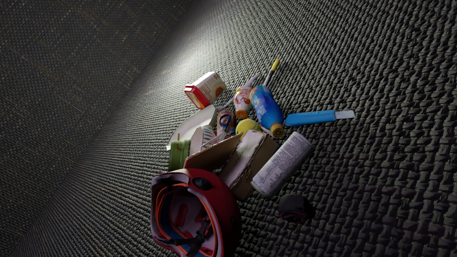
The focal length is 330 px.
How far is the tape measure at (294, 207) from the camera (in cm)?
58.9
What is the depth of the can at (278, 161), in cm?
68.5
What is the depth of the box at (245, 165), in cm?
78.7
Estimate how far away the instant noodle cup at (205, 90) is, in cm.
123.6
